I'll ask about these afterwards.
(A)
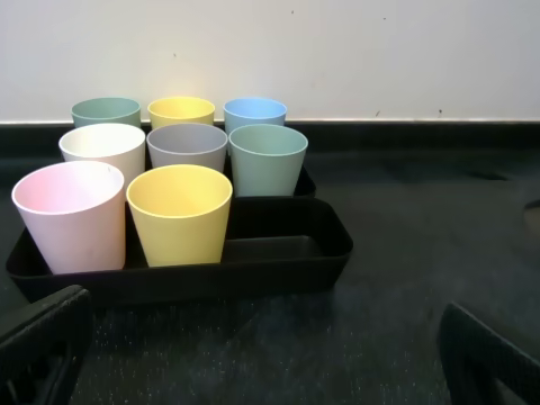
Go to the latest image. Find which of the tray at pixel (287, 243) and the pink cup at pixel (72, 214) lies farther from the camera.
tray
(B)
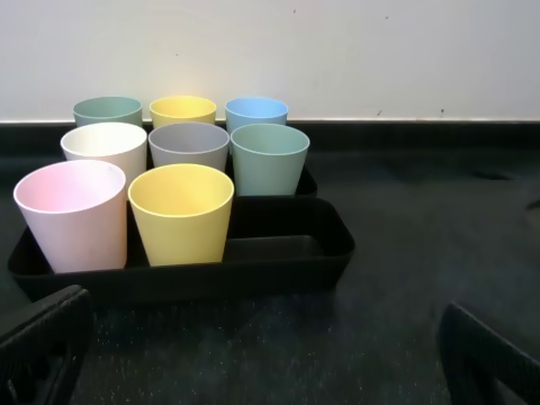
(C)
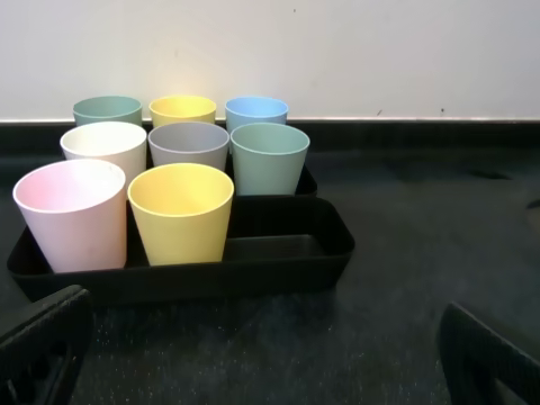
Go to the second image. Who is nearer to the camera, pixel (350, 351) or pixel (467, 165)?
pixel (350, 351)
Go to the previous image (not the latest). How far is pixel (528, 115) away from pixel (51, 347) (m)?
0.692
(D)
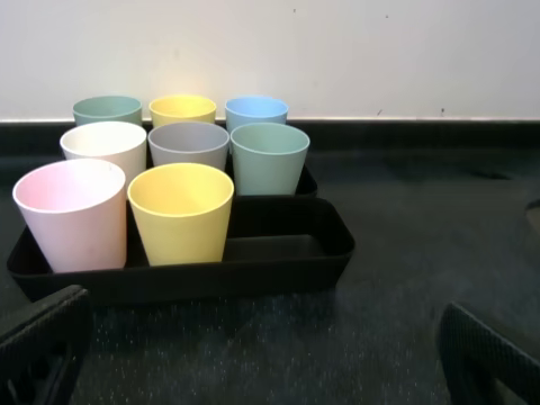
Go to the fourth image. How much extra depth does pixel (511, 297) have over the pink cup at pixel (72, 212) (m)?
0.094
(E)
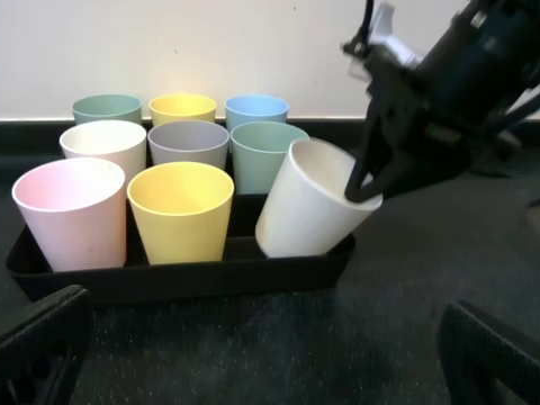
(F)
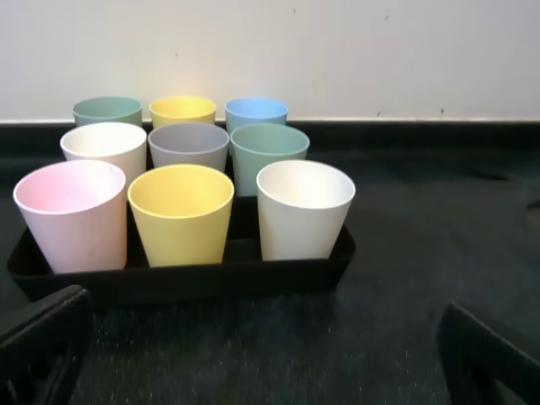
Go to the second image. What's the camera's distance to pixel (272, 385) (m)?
0.233
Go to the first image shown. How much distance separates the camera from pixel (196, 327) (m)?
0.265
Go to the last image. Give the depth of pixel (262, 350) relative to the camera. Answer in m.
0.254
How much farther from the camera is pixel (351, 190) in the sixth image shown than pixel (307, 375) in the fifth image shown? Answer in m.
0.037
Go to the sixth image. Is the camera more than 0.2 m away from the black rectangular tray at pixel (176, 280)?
Yep.
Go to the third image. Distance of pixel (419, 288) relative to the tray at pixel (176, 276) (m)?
0.205
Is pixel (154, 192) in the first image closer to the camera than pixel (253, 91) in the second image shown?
Yep.
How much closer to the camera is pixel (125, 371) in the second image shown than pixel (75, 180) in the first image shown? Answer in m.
0.046
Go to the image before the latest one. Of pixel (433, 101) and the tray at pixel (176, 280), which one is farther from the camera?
tray at pixel (176, 280)
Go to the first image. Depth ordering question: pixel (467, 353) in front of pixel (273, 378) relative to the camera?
Yep.
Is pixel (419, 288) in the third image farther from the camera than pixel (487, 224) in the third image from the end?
Nope.
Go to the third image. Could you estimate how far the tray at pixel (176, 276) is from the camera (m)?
0.261
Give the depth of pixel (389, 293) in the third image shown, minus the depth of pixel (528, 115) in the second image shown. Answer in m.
-0.271
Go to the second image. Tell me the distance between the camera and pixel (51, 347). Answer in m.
0.083
